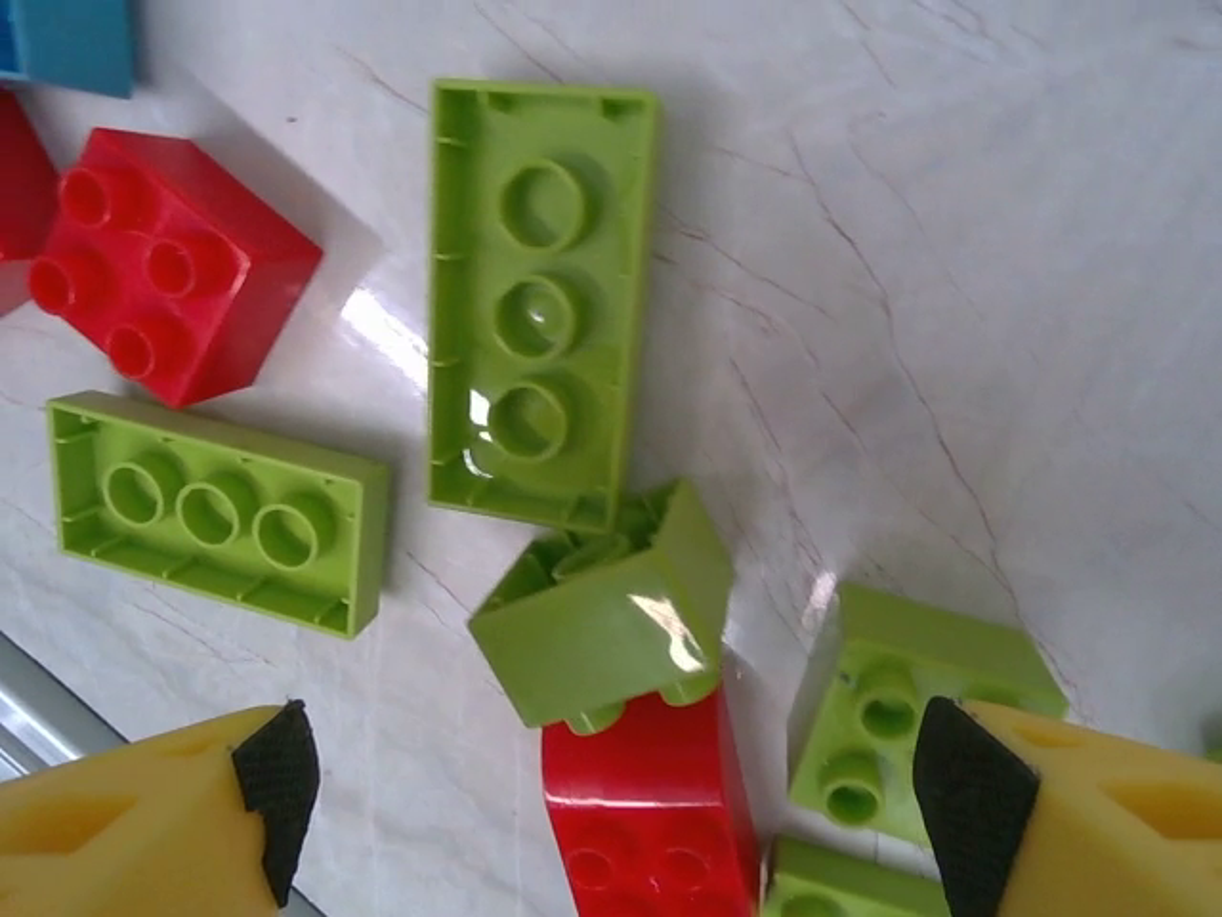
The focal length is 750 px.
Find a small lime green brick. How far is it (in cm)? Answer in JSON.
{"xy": [596, 621], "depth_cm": 10.3}
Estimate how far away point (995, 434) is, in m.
0.113
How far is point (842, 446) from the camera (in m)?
0.119
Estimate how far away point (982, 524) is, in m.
0.118
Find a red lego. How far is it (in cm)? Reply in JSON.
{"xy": [167, 262], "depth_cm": 11.3}
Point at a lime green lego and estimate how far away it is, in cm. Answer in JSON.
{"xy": [243, 516], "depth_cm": 13.5}
